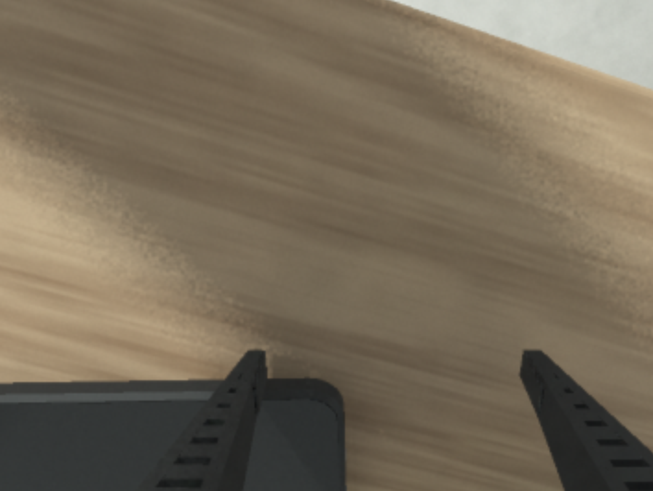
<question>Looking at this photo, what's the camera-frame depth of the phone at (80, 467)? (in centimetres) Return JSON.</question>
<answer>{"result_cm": 15.5}</answer>
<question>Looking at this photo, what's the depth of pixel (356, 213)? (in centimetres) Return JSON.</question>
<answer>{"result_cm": 12.7}</answer>
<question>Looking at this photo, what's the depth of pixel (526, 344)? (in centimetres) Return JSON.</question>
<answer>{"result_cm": 14.2}</answer>
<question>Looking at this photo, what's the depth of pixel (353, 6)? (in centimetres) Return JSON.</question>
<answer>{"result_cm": 10.6}</answer>
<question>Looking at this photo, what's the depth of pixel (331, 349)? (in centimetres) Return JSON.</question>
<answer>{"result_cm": 14.5}</answer>
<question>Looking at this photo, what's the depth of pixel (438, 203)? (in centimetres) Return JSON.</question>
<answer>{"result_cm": 12.5}</answer>
